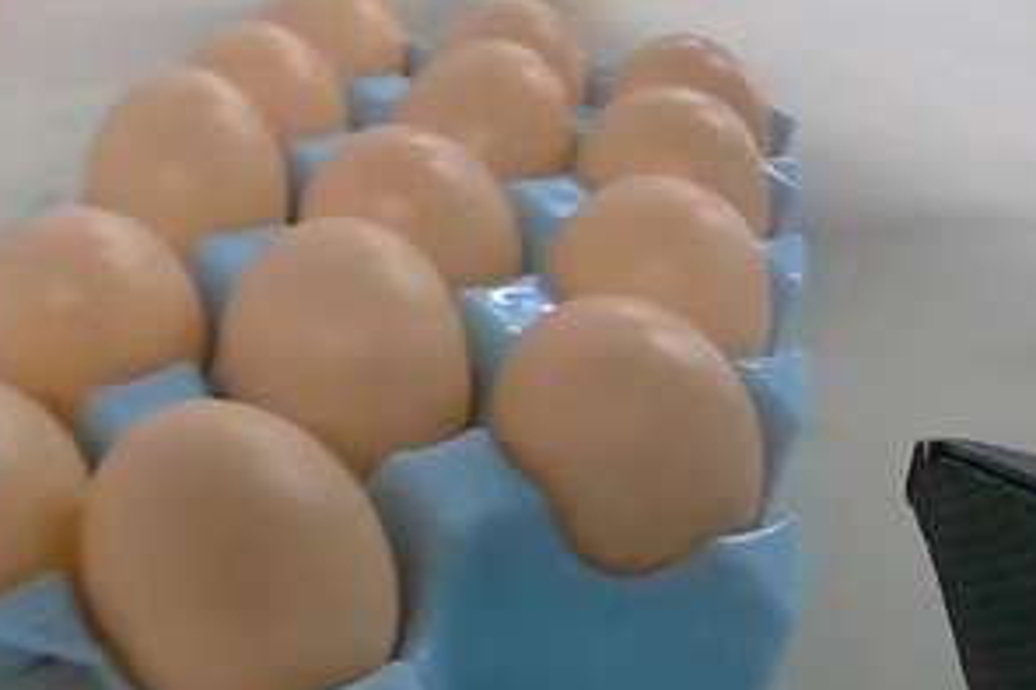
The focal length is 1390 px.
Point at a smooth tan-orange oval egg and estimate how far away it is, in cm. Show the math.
Location: (341, 330)
Opposite edges: (246, 274), (467, 409)
Span in pixels = sqrt((467 - 246)^2 + (409 - 274)^2) = 259 px
True span: about 3.5 cm
Depth = focal length * true span / span in pixels = 1390 * 3.5 / 259 = 18.8 cm
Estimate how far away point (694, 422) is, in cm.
17.0
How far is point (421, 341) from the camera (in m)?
0.183
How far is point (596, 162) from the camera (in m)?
0.253
